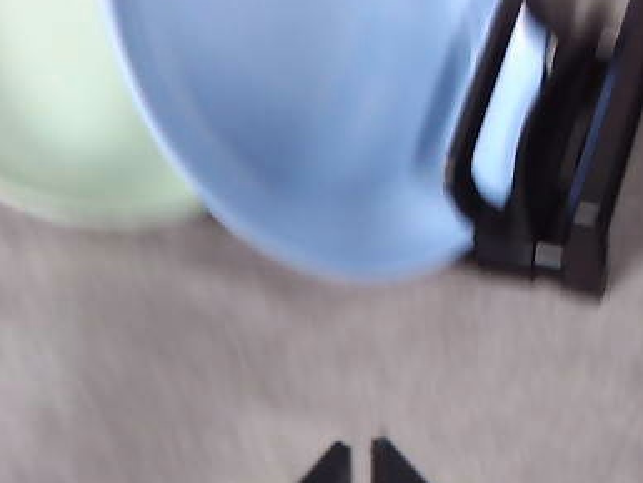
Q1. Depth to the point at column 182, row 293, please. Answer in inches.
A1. 14.3

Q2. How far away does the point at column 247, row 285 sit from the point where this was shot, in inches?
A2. 14.0

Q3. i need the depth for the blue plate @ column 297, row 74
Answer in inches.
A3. 11.5

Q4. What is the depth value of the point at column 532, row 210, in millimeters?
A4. 299

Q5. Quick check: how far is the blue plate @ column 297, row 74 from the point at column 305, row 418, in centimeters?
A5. 14.2

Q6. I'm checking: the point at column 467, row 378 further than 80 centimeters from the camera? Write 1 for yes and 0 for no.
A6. 0

